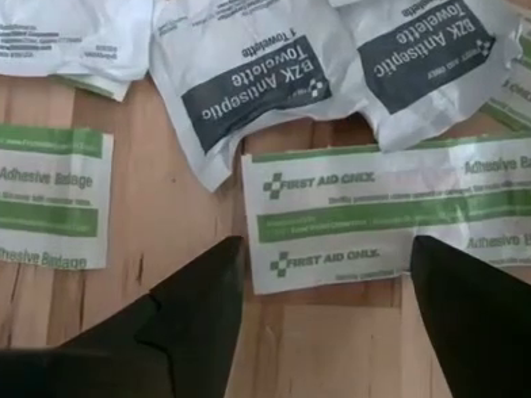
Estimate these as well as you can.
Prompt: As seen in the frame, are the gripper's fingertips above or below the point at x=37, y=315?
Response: above

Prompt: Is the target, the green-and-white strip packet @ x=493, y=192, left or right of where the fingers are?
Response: right

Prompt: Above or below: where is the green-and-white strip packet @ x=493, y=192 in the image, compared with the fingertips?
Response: above

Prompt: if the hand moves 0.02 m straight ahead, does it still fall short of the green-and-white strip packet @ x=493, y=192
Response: no

